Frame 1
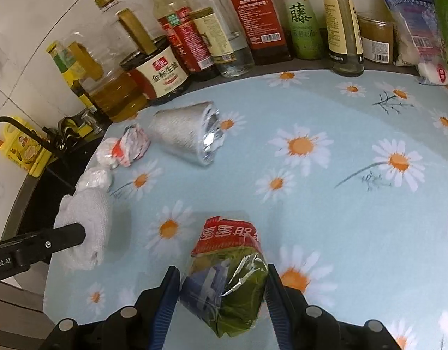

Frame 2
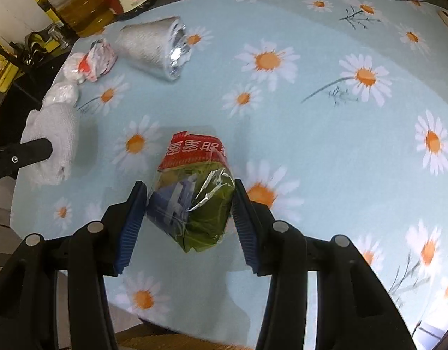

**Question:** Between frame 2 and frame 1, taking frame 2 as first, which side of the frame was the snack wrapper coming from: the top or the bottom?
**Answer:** the top

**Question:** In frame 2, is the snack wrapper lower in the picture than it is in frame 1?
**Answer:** no

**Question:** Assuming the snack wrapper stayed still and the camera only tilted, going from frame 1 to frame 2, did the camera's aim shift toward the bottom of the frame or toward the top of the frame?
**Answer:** toward the bottom of the frame

